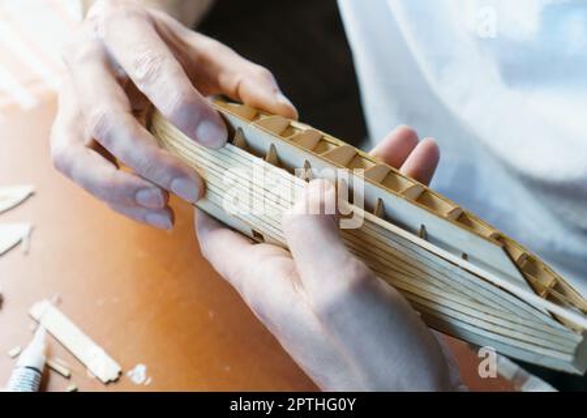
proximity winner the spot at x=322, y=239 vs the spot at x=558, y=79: the spot at x=322, y=239
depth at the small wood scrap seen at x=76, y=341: 48 cm
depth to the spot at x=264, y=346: 49 cm
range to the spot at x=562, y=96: 48 cm
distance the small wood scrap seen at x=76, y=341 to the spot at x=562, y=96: 29 cm
